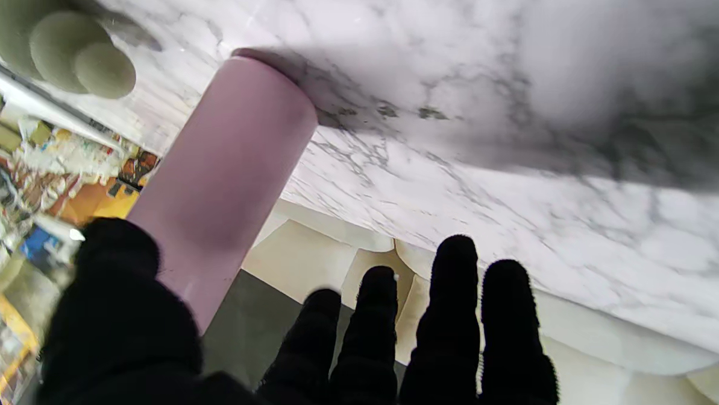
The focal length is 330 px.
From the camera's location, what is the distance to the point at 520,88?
117 millimetres

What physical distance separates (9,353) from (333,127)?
1.926 metres

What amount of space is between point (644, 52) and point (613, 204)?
3.49 inches

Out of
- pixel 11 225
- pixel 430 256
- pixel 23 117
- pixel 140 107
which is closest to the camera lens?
pixel 140 107

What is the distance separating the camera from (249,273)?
2.293 feet

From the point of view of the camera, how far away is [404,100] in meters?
0.155

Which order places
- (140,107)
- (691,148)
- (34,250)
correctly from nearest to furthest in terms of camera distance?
(691,148) → (140,107) → (34,250)

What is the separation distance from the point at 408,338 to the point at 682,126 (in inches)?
20.16

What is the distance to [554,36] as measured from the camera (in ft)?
0.311

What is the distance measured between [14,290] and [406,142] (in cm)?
205.5

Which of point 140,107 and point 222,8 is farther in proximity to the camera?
point 140,107

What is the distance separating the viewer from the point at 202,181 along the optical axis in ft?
0.523

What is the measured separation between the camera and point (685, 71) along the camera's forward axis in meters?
0.087

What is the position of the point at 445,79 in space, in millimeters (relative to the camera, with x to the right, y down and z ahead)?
(33, -47, 131)

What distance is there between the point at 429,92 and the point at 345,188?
0.207 metres

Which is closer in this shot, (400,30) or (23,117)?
(400,30)

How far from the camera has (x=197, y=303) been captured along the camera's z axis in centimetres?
16.1

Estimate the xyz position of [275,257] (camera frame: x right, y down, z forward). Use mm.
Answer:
(-180, 118, 693)

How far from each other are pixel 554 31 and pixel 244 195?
0.469ft

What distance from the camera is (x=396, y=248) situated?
2.009 ft

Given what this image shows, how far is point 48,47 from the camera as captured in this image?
193 millimetres

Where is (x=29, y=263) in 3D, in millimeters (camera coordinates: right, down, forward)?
(-1541, 283, 1459)

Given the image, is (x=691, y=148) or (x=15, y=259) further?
(x=15, y=259)
